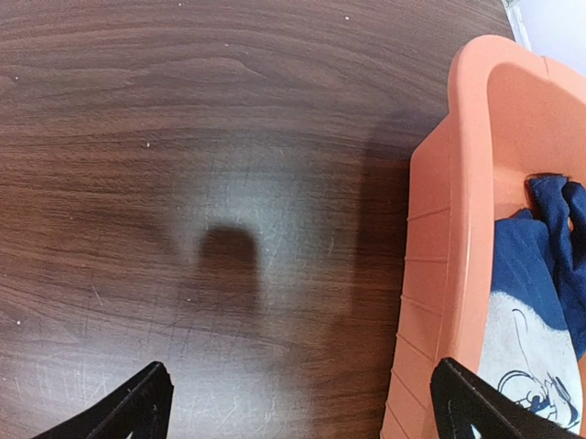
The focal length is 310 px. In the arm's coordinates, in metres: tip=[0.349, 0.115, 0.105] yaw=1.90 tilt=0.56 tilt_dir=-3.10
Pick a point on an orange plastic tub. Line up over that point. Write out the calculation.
Orange plastic tub: at (514, 125)
Spot straight below the gripper: (275, 324)
Gap right in the image ≈ 0.147 m
Gap up in the image ≈ 0.119 m
Image right, in the arm's axes = (cos(yaw), sin(yaw)) = (cos(1.90), sin(1.90)) = (-0.323, 0.946)
Image up, in the arm's axes = (-sin(yaw), cos(yaw)) = (-0.946, -0.323)
Move = gap right × image right + gap up × image up = 0.147 × (-0.323, 0.946) + 0.119 × (-0.946, -0.323) = (-0.160, 0.101) m
New position = tip + move = (0.349, 0.115) + (-0.160, 0.101) = (0.189, 0.216) m
Distance to move = √((-0.160)² + 0.101²) = 0.189 m
Lined up before the move (within 0.02 m)? 0.189 ≥ 0.02, so no
